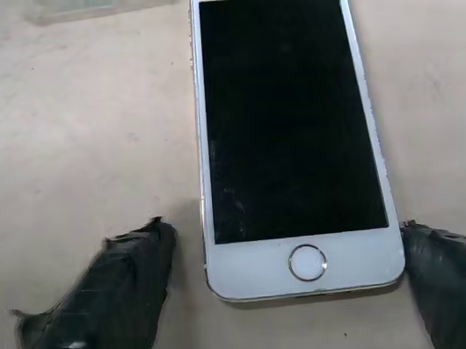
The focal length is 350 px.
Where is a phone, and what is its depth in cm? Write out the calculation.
Location: (299, 214)
Edge pixels: (200, 151), (376, 137)
Apparent span = sqrt((376 - 200)^2 + (151 - 137)^2) = 177 px
Real span ≈ 5.1 cm
Distance = focal length * real span / apparent span = 350 * 5.1 / 177 = 10.1 cm
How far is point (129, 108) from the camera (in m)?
0.120
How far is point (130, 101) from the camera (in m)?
0.121
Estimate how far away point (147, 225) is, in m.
0.102
